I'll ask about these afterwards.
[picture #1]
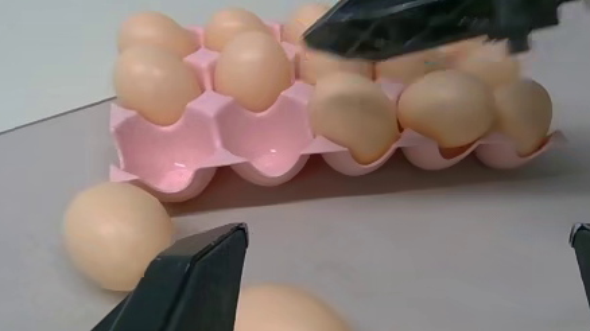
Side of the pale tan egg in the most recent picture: left.
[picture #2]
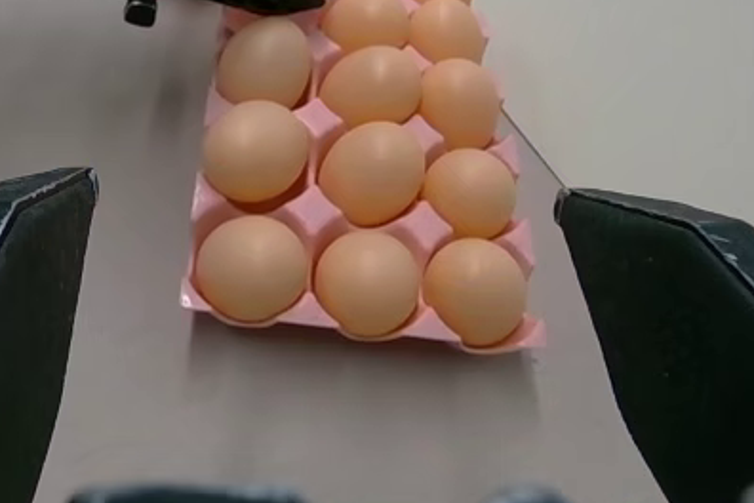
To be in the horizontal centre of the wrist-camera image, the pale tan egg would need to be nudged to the right.
